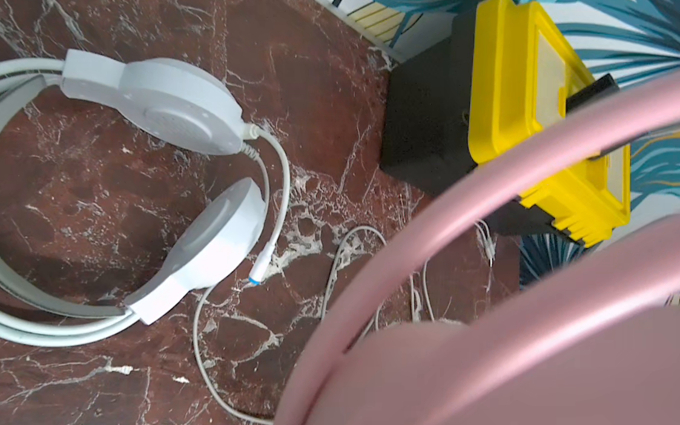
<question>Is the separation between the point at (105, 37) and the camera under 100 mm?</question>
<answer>No.</answer>
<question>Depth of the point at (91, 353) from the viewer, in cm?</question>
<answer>Approx. 28.3 cm.</answer>
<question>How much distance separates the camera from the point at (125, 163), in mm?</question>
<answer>Approx. 320 mm.</answer>
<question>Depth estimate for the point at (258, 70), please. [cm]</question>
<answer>Approx. 42.7 cm.</answer>
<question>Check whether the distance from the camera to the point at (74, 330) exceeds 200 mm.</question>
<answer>Yes.</answer>
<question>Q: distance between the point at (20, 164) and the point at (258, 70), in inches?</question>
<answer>Approx. 9.4 in.</answer>
